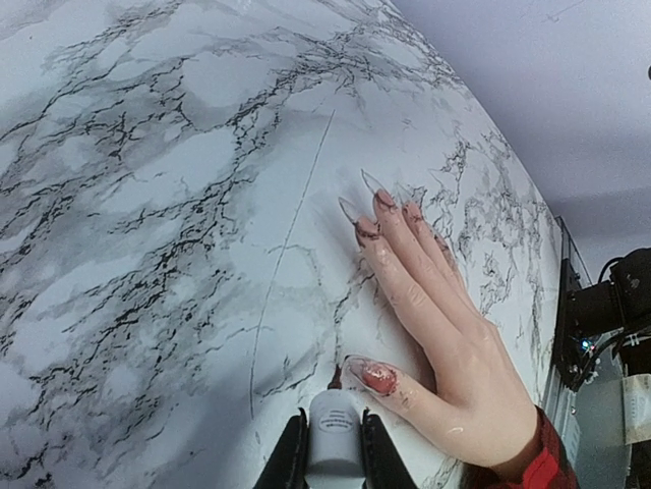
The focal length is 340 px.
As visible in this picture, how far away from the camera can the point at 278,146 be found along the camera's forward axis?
174mm

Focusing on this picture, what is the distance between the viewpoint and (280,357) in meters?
0.132

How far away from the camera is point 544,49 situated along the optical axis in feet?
1.262

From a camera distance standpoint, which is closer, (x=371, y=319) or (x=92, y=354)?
(x=92, y=354)

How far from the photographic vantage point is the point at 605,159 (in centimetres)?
42.4

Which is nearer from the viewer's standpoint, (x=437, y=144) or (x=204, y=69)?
(x=204, y=69)

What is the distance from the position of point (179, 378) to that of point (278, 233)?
76mm

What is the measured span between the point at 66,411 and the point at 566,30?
2.064ft

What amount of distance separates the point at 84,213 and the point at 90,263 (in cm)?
2.0

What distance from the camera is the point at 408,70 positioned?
1.062 ft

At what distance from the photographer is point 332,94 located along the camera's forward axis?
22.3cm

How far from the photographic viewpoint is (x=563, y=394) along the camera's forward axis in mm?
280

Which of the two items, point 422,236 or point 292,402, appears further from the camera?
point 422,236

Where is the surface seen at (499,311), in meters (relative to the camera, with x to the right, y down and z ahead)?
(0.133, 0.047, 0.247)

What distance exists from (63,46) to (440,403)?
258mm

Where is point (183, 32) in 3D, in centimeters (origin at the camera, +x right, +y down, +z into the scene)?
(-8.9, -13.2, 16.5)

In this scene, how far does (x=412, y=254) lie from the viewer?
0.172 metres
